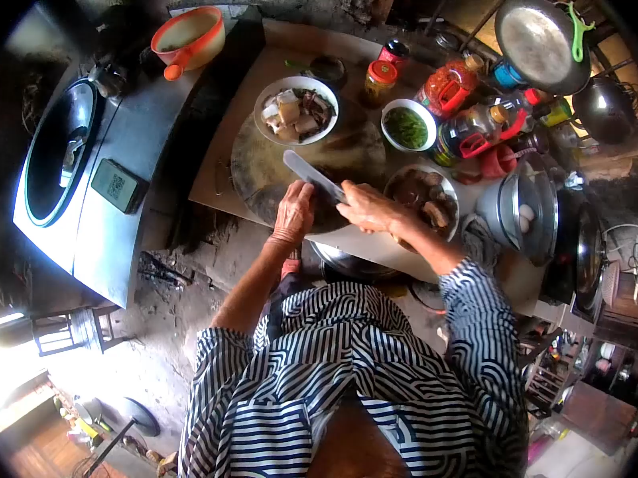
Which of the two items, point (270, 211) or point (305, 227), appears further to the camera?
point (270, 211)

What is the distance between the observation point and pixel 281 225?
0.428 metres

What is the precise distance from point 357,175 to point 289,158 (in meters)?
0.152

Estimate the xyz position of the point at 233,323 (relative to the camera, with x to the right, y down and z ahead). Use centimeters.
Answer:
(-12.7, 12.4, 33.3)

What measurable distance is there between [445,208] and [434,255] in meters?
0.271

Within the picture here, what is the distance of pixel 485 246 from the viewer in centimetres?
50.8

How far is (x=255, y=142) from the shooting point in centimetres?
48.4

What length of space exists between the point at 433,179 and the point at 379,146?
6.01 inches

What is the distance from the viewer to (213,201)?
1.731ft

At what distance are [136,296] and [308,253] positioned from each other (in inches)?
44.70

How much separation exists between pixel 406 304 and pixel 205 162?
1.177 metres

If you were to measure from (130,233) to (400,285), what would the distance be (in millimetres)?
1013

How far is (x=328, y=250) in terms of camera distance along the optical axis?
90.0 cm

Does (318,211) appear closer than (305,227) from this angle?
No

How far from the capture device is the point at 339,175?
0.502m

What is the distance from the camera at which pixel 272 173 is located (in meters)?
0.488

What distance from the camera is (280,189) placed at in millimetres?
487

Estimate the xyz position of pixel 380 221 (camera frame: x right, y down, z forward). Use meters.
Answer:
(0.086, -0.025, 0.335)

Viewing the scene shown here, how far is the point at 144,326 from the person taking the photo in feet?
3.887

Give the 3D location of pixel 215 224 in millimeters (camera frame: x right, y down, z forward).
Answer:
(-508, -73, 1131)
